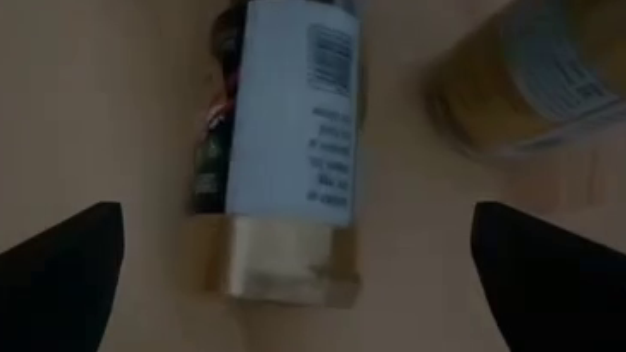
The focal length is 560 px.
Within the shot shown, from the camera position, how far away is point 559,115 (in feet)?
0.656

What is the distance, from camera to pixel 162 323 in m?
0.198

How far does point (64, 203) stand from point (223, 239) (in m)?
0.069

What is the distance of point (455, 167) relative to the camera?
9.94 inches

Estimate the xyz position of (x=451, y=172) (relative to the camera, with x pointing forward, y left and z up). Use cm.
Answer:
(25.2, -6.0, 0.2)

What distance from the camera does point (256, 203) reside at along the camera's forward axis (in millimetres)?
167

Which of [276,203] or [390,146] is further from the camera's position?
[390,146]

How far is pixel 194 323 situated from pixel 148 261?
0.028 meters

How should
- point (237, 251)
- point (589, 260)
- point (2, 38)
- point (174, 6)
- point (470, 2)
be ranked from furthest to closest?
point (470, 2), point (174, 6), point (2, 38), point (237, 251), point (589, 260)

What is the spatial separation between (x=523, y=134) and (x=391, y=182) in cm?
5.5

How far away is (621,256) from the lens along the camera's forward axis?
8.6cm

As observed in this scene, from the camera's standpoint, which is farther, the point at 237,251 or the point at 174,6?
the point at 174,6

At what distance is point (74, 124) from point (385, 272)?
13.5 cm

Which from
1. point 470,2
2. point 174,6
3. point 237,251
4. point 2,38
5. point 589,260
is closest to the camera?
point 589,260

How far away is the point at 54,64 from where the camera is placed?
203mm

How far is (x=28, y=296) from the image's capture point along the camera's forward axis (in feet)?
0.223

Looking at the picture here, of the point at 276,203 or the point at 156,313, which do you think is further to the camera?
the point at 156,313

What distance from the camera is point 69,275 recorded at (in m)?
0.079

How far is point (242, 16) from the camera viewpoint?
179mm

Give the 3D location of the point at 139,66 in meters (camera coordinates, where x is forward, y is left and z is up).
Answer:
(0.214, 0.069, 0.044)

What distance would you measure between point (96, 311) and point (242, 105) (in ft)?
0.309

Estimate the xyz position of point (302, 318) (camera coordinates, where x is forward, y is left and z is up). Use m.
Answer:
(0.216, 0.005, -0.054)

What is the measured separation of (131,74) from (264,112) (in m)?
0.073
